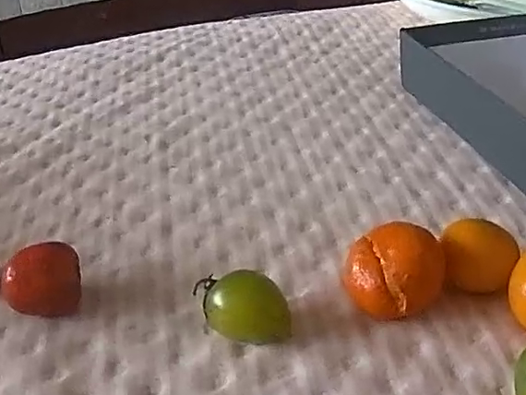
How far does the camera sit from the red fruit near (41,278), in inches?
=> From the lens, the red fruit near (41,278) is about 10.8 inches away.
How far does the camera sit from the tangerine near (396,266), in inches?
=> From the lens, the tangerine near (396,266) is about 10.2 inches away.
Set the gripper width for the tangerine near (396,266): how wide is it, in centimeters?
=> A grasp on the tangerine near (396,266) requires a jaw opening of about 4.1 centimeters.
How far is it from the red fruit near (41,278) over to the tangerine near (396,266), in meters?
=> The segment joining the red fruit near (41,278) and the tangerine near (396,266) has a length of 0.143 meters.
